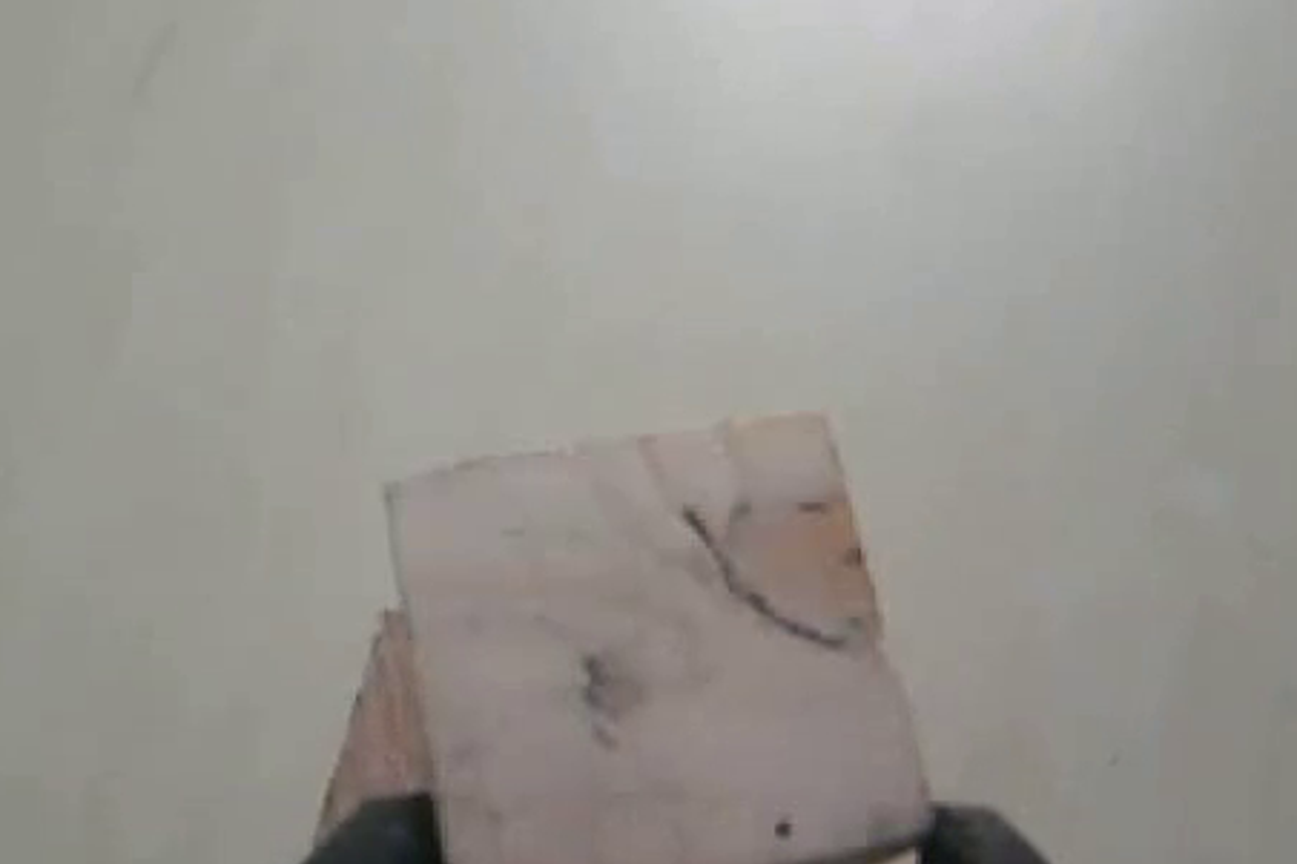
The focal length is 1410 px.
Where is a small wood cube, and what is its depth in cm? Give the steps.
Pixel: (667, 716)
Edge pixels: (423, 713), (879, 639)
Size in the image = √((879 - 423)² + (713 - 639)²) = 462 px
Real size ≈ 3.8 cm
Depth = focal length · real size / size in the image = 1410 · 3.8 / 462 = 11.6 cm
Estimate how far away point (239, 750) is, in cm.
35.3
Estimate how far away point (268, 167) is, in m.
0.423
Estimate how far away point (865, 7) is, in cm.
46.5
